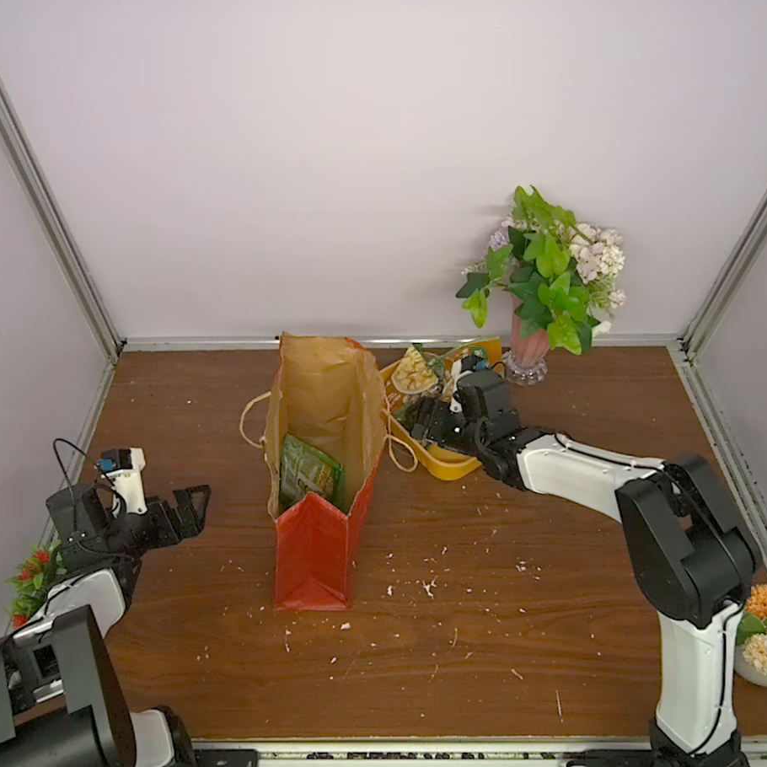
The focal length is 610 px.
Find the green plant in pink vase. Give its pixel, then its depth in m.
(558, 270), 0.903 m
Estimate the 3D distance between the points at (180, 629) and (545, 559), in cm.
55.4
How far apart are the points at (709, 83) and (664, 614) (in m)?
1.027
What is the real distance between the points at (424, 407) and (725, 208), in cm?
61.7
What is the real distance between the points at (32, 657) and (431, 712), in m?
0.521
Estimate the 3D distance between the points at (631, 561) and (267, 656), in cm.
52.1
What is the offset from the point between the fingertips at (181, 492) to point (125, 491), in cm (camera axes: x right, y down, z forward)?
-4.4, -1.7, -10.2
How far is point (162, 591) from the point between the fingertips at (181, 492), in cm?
15.6
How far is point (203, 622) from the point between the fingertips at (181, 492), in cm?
19.0
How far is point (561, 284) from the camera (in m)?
0.857
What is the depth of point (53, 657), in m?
0.483
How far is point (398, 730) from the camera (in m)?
0.792
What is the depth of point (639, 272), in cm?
113.2
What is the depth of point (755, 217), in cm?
102.9
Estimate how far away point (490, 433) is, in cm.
79.0
